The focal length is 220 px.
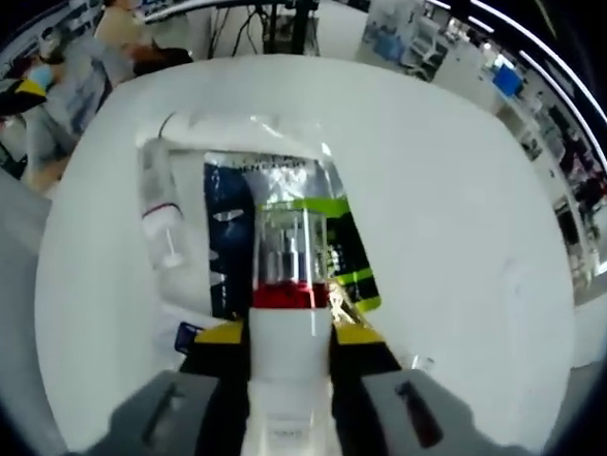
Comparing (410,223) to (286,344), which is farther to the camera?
(410,223)

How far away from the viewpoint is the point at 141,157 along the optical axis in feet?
0.464

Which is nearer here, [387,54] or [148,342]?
[148,342]

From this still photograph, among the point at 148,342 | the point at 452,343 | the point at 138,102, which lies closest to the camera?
the point at 148,342

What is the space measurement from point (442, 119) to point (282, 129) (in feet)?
1.043

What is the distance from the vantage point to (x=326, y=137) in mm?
215

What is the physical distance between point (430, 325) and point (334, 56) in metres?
1.977

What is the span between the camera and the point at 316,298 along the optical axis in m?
0.095

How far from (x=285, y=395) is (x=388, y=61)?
11.537ft

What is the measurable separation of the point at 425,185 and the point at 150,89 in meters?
0.419

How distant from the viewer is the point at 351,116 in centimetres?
24.0

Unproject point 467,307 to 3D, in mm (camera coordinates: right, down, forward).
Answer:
(164, 78, 158)

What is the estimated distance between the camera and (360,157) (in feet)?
0.686

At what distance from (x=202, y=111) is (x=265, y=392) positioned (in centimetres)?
27.3

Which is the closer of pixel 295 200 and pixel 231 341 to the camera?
pixel 231 341

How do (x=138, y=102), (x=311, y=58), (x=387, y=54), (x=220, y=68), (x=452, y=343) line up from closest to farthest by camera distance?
(x=452, y=343) < (x=138, y=102) < (x=220, y=68) < (x=311, y=58) < (x=387, y=54)

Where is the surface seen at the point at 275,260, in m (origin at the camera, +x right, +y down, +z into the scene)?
(-0.013, 0.015, 0.101)

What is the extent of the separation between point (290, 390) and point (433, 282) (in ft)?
0.501

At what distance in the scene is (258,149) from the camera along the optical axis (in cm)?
17.8

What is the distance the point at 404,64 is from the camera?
2168 millimetres

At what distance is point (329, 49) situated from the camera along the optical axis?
1.320 meters

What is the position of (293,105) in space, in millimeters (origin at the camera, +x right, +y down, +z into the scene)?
(-11, -147, 232)

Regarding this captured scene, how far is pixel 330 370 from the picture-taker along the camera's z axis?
8.2 centimetres
